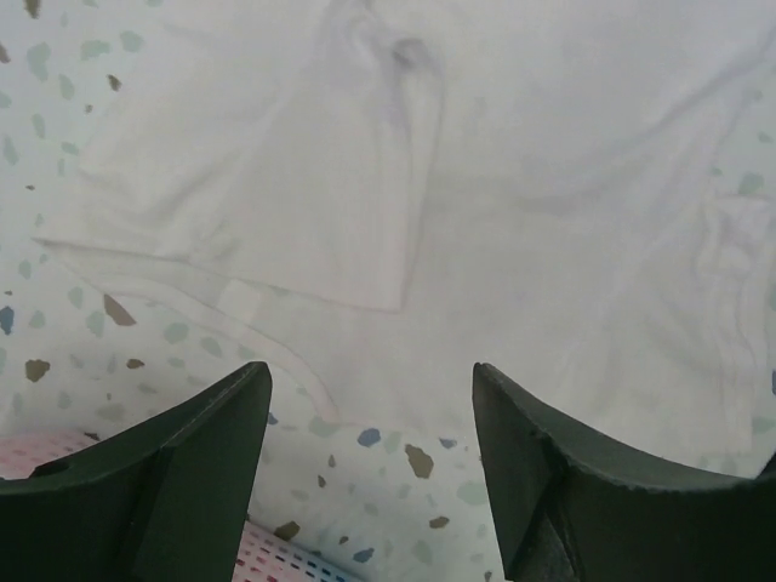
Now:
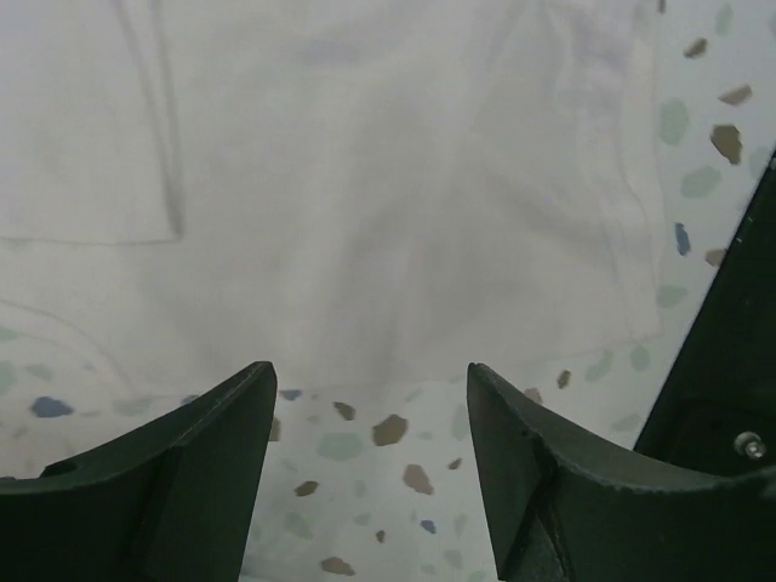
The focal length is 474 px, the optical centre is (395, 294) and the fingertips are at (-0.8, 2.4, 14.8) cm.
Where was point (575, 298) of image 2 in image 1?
[687, 412]
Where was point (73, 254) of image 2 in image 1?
[319, 307]
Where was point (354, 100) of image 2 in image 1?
[557, 241]
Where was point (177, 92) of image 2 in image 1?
[430, 213]
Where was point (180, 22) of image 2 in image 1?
[446, 168]
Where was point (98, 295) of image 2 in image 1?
[329, 340]
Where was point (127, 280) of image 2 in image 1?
[354, 334]
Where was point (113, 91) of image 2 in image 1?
[386, 203]
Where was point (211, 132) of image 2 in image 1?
[447, 243]
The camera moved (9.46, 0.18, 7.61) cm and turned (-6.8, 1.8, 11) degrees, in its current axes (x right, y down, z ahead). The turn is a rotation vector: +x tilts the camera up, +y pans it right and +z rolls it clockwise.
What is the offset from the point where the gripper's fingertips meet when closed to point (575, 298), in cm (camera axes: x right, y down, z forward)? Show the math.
Match in image 1: (687, 412)
Lens distortion: small
With the camera's turn undone = (687, 412) rotated by (6.8, -1.8, -11) degrees = (674, 298)
Disparity in x = 674 - 575 = 99 px
Pixels from centre = 674 - 395 = 279 px
Depth = (focal length * move right - pixels from centre * move ahead) / disparity = (474 * 9.46 - 279 * 7.61) / 99 = (4484.04 - 2123.19) / 99 = 2360.85 / 99 = 23.8 cm
Right of the camera = (x - centre x) * depth / focal length = (575 - 395) * 23.8 / 474 = 9.0 cm
Down from the camera = (y - centre y) * depth / focal length = (298 - 294) * 23.8 / 474 = 0.2 cm
From the fingertips = (right, down, depth) - fingertips = (9.0, 0.2, 23.8) - (-0.8, 2.4, 14.8) = (9.8, -2.2, 9.0) cm
Would the fingertips close on that exact spot? no
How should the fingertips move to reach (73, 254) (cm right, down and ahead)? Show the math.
Match in image 1: (319, 307)
Lens distortion: small
With the camera's turn undone = (319, 307) rotated by (6.8, -1.8, -11) degrees = (302, 267)
Disparity in x = 302 - 73 = 229 px
Pixels from centre = 302 - 395 = -93 px
Depth = (focal length * move right - pixels from centre * move ahead) / disparity = (474 * 9.46 - (-93) * 7.61) / 229 = (4484.04 - (-707.73)) / 229 = 5191.77 / 229 = 22.7 cm
Right of the camera ~ -15.7 cm
Down from the camera ~ -2.0 cm
From the fingertips = (right, down, depth) - fingertips = (-15.7, -2.0, 22.7) - (-0.8, 2.4, 14.8) = (-14.9, -4.4, 7.9) cm
Would the fingertips close on that exact spot? no
